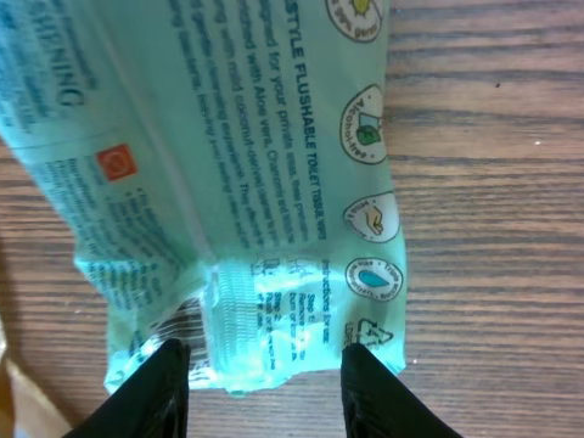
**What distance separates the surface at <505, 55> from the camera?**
87 millimetres

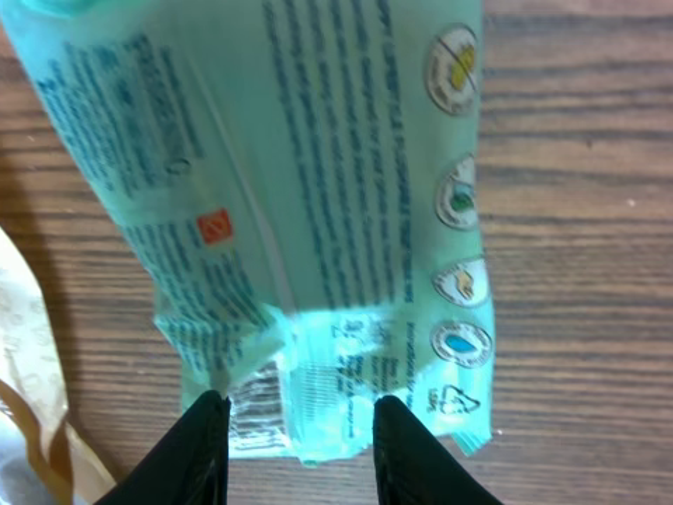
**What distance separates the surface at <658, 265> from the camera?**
112 millimetres

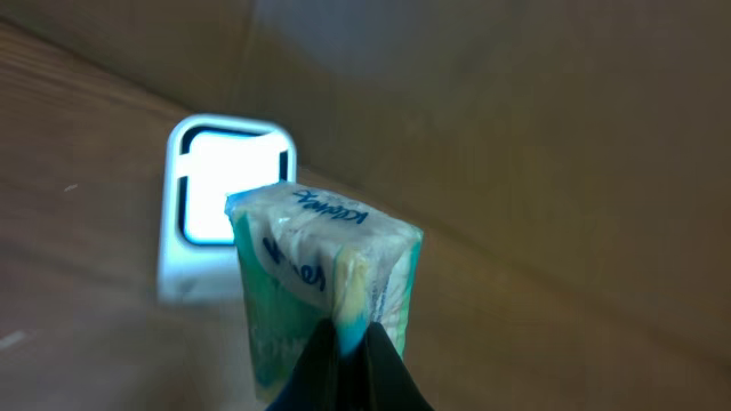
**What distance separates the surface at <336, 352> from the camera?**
80 millimetres

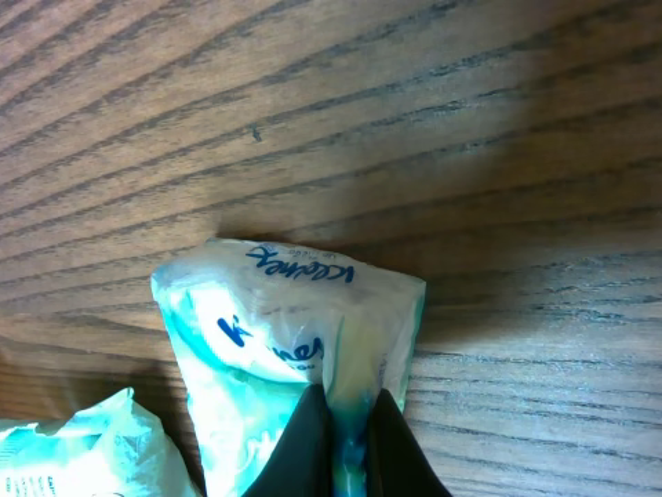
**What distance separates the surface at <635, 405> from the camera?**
86 millimetres

